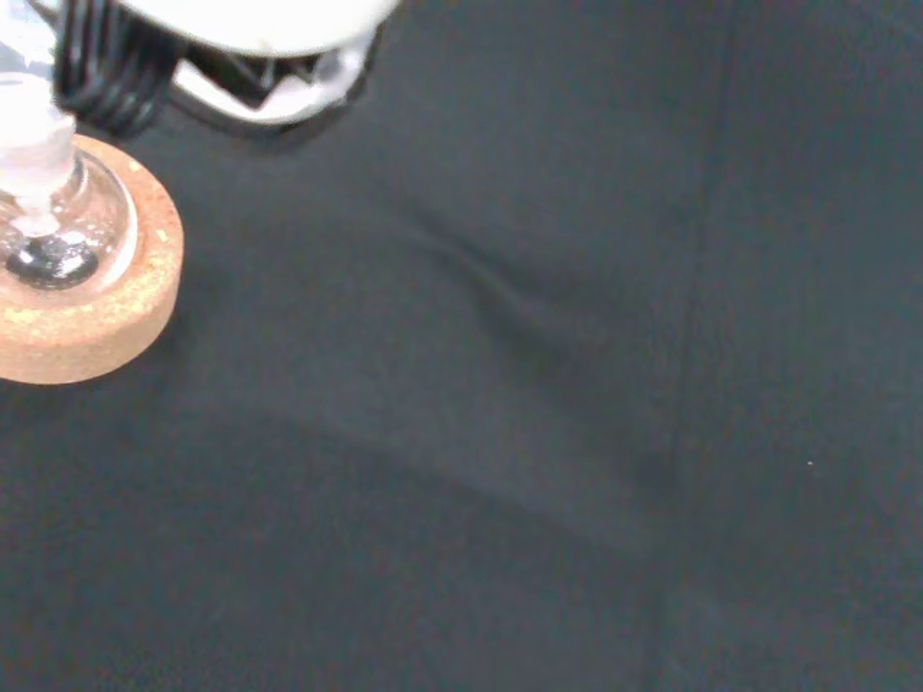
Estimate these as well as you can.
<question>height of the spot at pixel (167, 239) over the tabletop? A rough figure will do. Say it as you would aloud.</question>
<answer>three centimetres</answer>
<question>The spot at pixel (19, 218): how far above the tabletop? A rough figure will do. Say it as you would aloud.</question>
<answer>six centimetres</answer>
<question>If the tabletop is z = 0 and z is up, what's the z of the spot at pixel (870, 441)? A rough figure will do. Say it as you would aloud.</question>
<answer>zero centimetres</answer>
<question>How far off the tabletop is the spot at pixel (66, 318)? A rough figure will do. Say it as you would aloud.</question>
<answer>three centimetres</answer>
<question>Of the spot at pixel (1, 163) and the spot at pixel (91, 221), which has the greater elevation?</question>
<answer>the spot at pixel (1, 163)</answer>
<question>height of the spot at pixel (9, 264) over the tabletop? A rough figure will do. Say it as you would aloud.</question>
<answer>four centimetres</answer>
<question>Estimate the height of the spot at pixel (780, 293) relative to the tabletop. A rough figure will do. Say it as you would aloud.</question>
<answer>zero centimetres</answer>
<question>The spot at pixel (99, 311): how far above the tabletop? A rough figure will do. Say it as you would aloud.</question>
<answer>three centimetres</answer>
